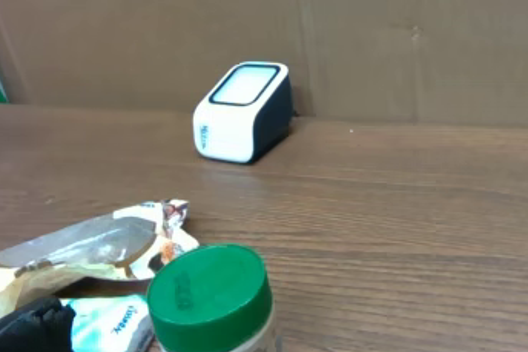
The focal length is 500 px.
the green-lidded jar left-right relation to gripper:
left
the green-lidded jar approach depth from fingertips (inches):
5.3
